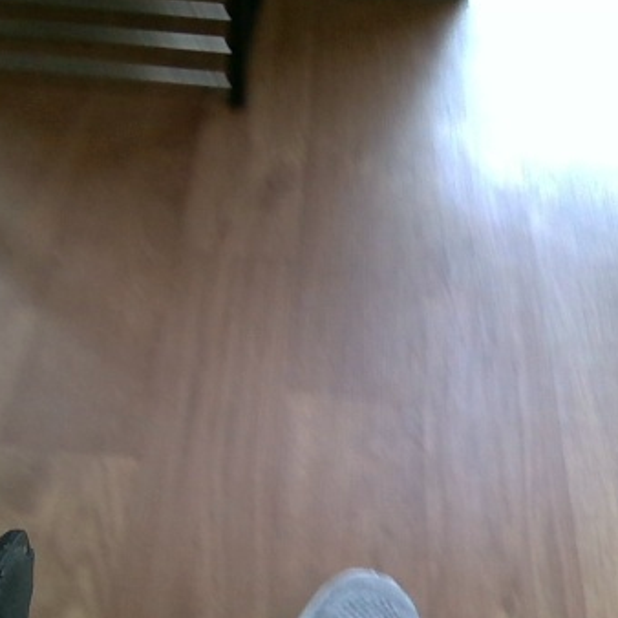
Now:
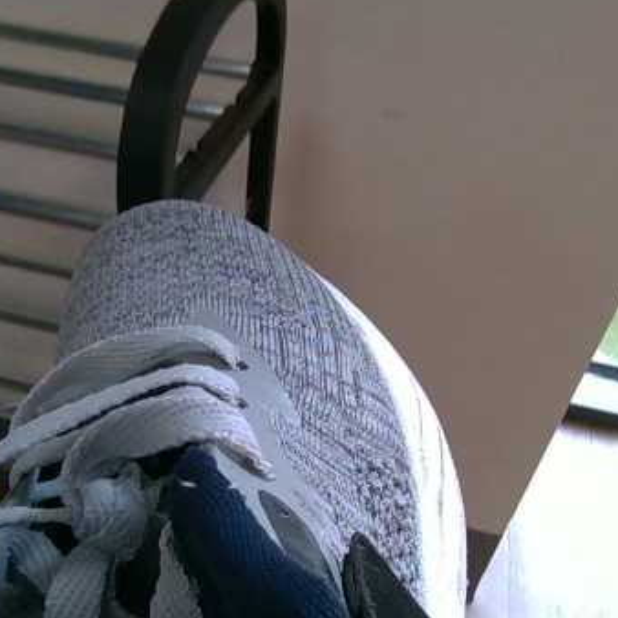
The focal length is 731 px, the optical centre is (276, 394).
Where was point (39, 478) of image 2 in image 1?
on the gripper
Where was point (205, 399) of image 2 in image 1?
moved
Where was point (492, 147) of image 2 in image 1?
out of view
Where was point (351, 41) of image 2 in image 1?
out of view
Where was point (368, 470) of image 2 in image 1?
moved
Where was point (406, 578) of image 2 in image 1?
moved
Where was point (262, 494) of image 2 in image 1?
moved
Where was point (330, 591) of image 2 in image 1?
on the gripper
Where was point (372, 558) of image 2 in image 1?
on the gripper
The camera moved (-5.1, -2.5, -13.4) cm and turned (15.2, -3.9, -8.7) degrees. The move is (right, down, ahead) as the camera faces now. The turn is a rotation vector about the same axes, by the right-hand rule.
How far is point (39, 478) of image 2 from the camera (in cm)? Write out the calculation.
In image 1: it moves with the camera, so can't triangulate
Depth by eye ≈ 10.5 cm
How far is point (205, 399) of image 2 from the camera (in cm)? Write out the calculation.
In image 1: it moved, so can't triangulate
Depth by eye ≈ 9.5 cm
